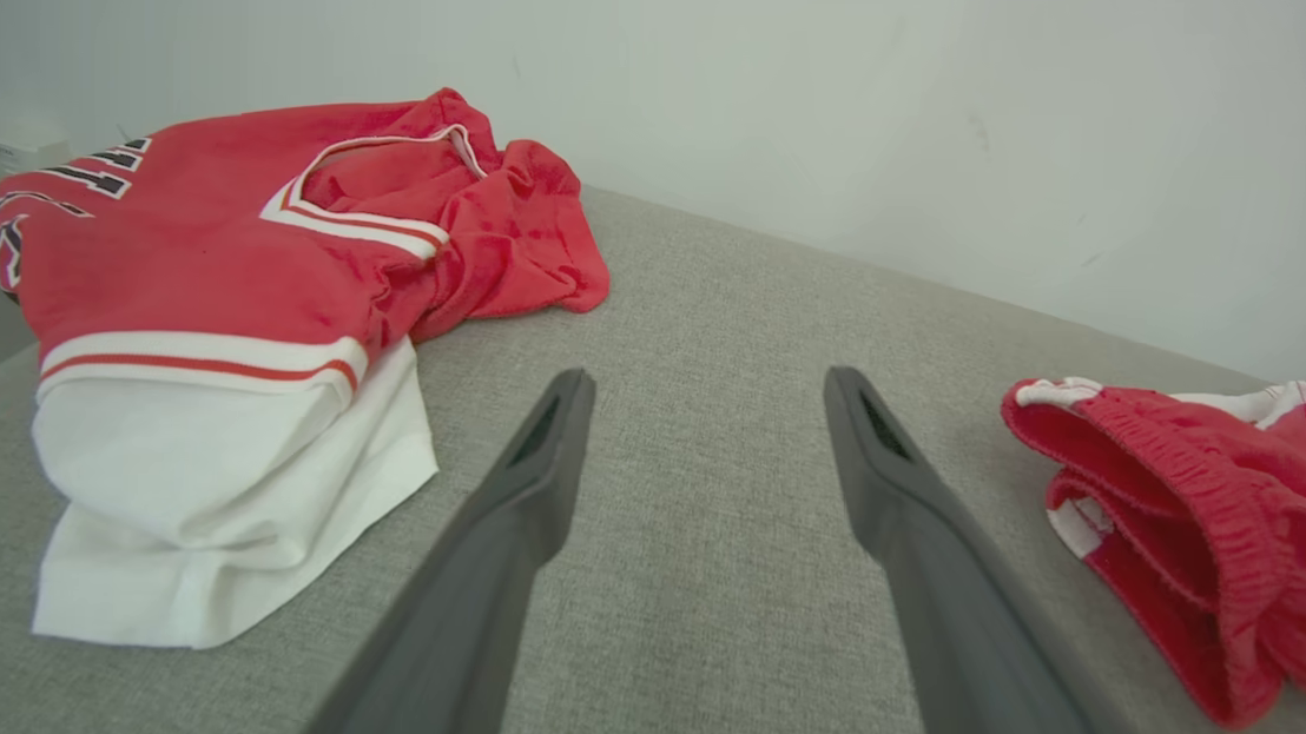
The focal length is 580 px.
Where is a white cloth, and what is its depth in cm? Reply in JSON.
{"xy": [225, 483], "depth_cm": 15.0}
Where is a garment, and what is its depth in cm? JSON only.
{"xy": [1267, 551], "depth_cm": 15.1}
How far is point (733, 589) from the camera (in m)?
0.175
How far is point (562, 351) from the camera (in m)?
0.244
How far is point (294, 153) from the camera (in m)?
0.308
